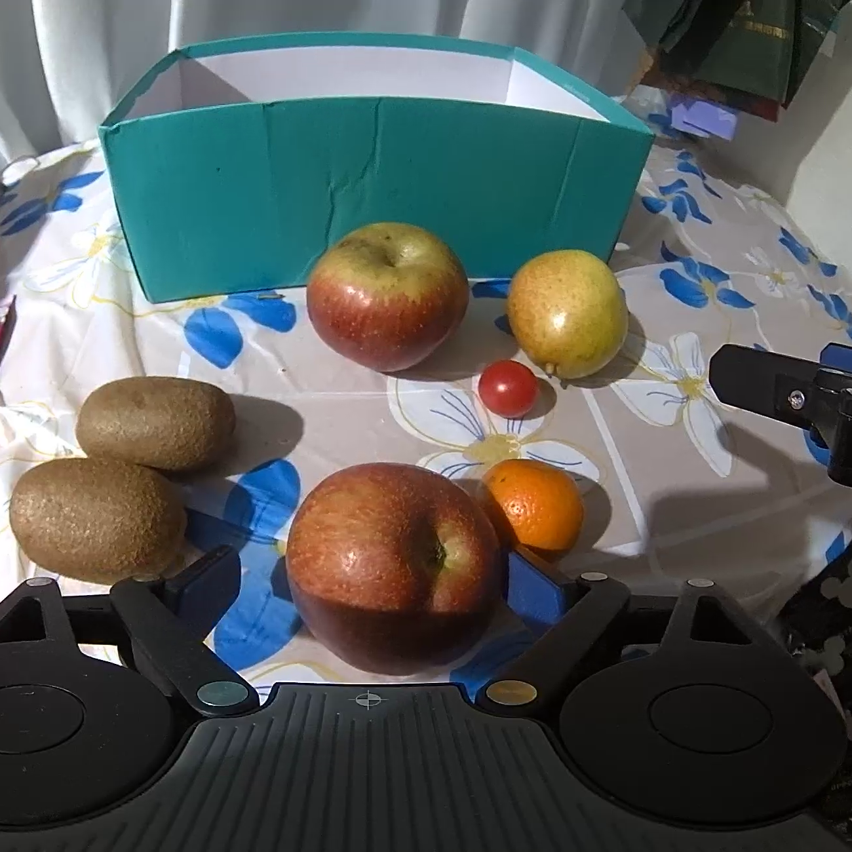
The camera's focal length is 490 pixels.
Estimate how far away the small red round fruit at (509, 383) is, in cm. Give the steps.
Physical size ≈ 2.6 cm
Endpoints: (499, 416), (516, 361)
Size in pixels = √((516 − 499)² + (416 − 361)²) = 58 px
Distance = focal length × physical size ÷ size in pixels = 490 × 2.6 ÷ 58 = 22.0 cm
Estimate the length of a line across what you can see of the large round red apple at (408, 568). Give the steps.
Physical size ≈ 5.8 cm
Endpoints: (287, 568), (500, 568)
Size in pixels = 500 − 287 = 213 px
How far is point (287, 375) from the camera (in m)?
0.228
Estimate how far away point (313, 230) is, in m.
0.233
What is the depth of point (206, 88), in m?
0.313
